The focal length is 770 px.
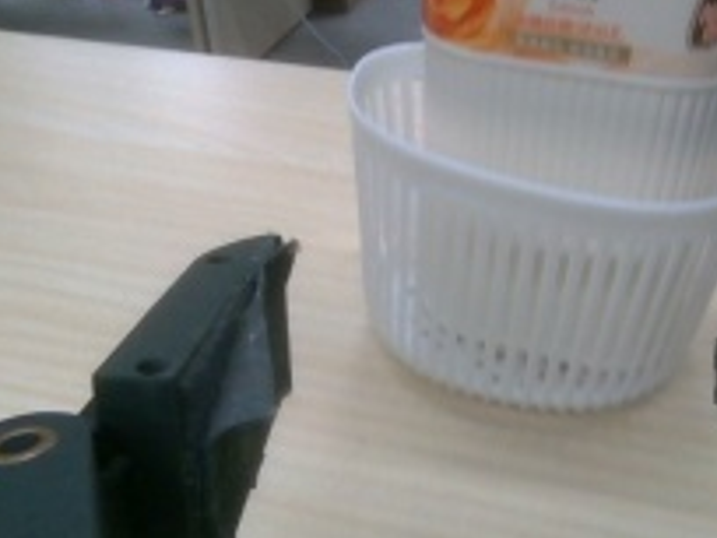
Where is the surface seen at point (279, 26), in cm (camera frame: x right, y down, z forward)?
(-20.3, -64.2, 202.3)

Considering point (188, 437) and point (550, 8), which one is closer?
point (188, 437)

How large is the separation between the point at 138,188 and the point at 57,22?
2142 mm

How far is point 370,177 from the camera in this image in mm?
243

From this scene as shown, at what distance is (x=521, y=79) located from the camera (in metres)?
0.214

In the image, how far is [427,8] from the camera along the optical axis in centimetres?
22.3

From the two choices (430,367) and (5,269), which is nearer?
(430,367)

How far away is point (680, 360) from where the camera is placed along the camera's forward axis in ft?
0.879

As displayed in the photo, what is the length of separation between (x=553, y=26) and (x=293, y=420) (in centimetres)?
15.9

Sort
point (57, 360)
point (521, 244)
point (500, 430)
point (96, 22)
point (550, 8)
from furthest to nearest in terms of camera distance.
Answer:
point (96, 22)
point (57, 360)
point (500, 430)
point (521, 244)
point (550, 8)

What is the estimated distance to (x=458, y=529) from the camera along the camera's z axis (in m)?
0.239

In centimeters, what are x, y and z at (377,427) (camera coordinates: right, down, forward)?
(0.8, 5.5, 27.1)

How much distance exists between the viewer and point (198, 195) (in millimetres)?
388

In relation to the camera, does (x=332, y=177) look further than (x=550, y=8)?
Yes

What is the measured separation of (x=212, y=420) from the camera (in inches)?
3.06

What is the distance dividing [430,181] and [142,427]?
0.520 feet

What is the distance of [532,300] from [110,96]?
1.093ft

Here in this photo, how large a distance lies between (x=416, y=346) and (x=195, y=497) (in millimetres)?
203

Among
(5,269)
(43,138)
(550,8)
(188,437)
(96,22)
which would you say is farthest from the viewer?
(96,22)

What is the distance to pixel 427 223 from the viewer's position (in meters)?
0.231

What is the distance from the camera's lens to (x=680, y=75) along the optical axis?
196 mm

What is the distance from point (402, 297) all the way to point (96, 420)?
0.193 meters

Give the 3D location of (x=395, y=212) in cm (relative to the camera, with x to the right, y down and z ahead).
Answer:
(1.2, -1.8, 23.9)
